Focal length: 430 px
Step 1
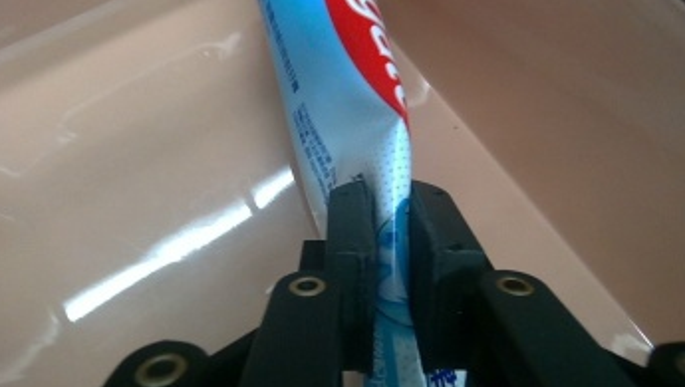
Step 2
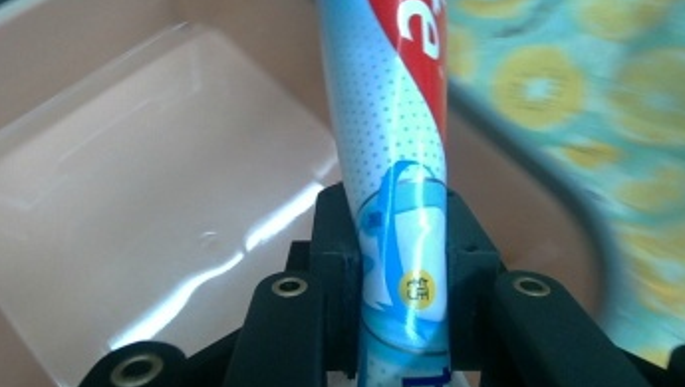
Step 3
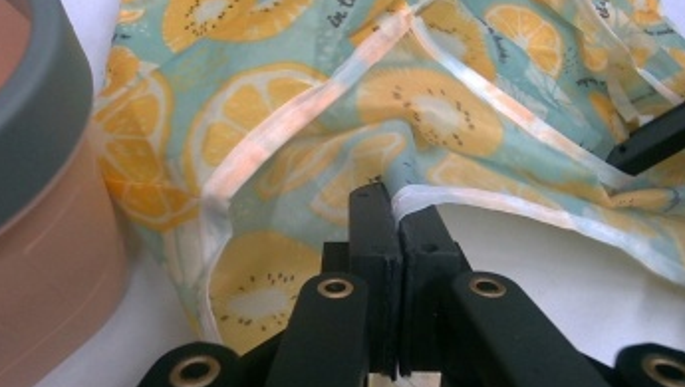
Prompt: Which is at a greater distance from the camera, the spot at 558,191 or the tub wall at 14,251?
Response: the spot at 558,191

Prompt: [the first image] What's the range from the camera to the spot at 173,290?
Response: 0.136 metres

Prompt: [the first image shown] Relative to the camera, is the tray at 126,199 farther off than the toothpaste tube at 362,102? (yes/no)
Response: yes

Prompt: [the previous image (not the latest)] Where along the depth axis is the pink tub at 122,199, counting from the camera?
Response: 0.226 metres

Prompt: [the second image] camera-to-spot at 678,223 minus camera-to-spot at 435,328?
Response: 0.158 metres

